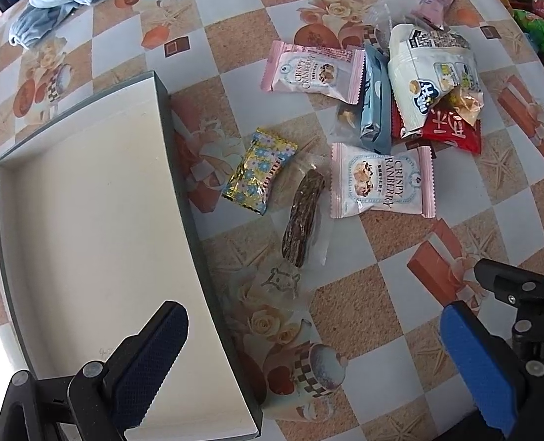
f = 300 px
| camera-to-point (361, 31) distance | 9.5 inches |
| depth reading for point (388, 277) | 8.7 inches |
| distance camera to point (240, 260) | 8.9 inches |
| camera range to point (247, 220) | 9.0 inches |
